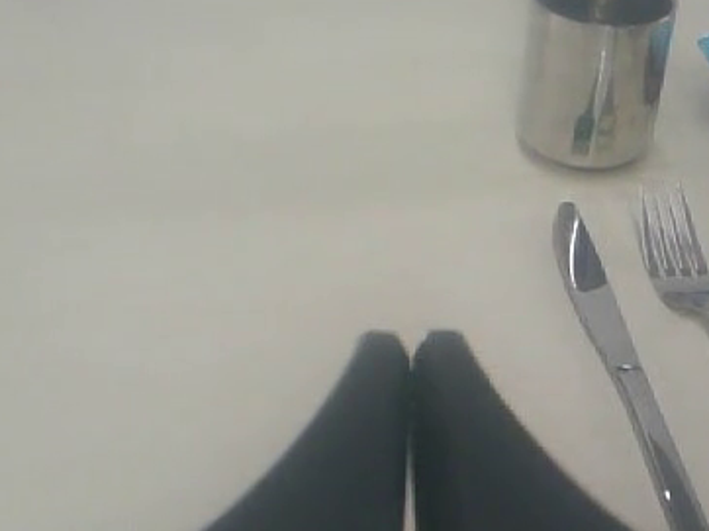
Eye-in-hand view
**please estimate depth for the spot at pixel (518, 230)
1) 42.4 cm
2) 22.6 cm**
1

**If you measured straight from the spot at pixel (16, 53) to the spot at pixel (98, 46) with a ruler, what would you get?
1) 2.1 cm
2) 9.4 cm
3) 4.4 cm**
3

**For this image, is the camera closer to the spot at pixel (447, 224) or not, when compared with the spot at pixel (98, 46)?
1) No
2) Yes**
2

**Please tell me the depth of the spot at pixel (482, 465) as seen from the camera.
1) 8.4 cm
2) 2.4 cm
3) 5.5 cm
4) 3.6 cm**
1

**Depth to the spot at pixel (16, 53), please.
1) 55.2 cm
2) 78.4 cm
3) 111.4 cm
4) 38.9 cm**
1

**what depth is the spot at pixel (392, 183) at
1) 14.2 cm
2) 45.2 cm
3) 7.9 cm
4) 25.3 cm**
2

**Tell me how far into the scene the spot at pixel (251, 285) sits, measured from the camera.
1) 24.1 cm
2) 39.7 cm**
2

